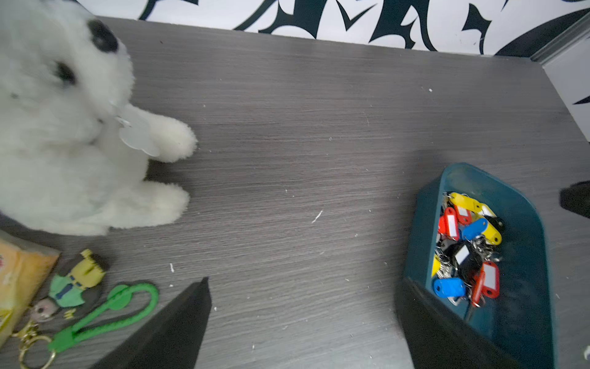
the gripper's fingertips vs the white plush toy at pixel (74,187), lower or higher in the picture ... lower
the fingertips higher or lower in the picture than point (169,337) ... higher
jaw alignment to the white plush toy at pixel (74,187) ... left 5.6 in; up 0.9 in
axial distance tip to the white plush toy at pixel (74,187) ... 2.0 in
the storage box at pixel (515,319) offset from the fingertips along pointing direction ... 3.9 in
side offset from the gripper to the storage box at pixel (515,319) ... right 11.1 in
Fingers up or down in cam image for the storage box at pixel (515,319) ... down
